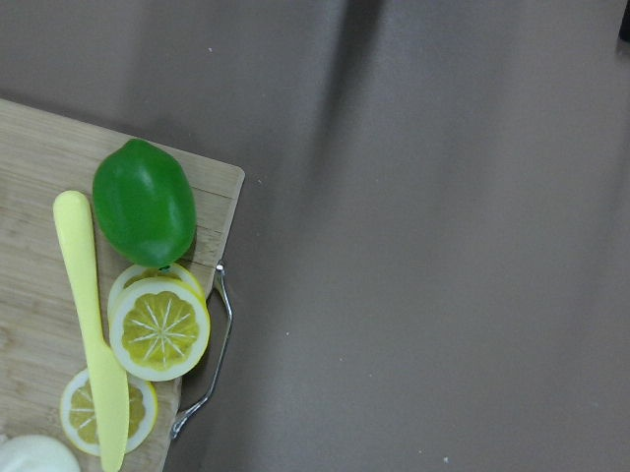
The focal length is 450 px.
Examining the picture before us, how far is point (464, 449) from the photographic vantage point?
305 mm

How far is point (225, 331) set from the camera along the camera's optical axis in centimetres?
29.5

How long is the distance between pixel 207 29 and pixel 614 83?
0.274 metres

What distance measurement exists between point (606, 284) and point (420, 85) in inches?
7.25

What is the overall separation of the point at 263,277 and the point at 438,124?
0.507 feet

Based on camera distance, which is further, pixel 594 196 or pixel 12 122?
pixel 594 196

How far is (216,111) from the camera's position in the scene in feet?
0.980

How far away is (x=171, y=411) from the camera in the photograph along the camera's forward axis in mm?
288

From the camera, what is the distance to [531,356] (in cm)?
30.6

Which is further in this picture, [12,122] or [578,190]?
[578,190]

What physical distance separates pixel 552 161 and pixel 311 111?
165mm

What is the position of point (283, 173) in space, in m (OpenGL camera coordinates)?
(-0.021, 0.040, -0.300)

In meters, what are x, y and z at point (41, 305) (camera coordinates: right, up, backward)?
(-0.170, -0.044, -0.282)

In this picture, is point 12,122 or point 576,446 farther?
point 576,446

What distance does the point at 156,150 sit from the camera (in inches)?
9.94

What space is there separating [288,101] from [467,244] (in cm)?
15.2

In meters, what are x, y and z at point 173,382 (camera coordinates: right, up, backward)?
(-0.090, -0.093, -0.286)

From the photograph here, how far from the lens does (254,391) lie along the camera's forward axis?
0.301 metres

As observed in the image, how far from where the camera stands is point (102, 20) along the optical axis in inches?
11.67

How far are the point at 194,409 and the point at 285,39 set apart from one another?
250mm

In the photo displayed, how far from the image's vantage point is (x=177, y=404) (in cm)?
29.1
